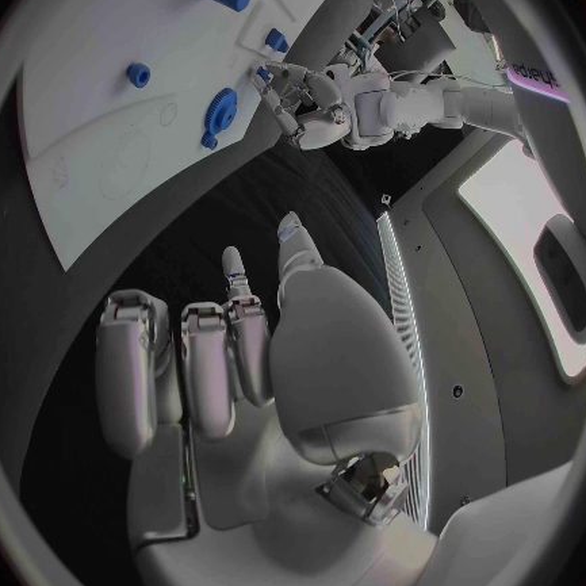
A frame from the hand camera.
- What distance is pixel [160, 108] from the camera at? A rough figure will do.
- In camera coordinates, pixel [160, 108] has a depth of 0.1 metres.
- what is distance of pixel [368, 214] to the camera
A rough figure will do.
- Pixel [368, 214] is at a depth of 2.7 metres.
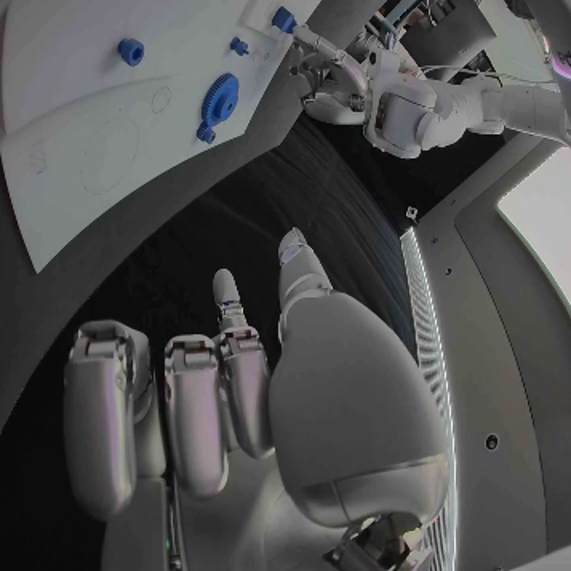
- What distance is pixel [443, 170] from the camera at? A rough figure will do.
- In camera coordinates, pixel [443, 170] has a depth of 2.3 metres.
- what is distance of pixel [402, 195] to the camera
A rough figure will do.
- Pixel [402, 195] is at a depth of 2.6 metres.
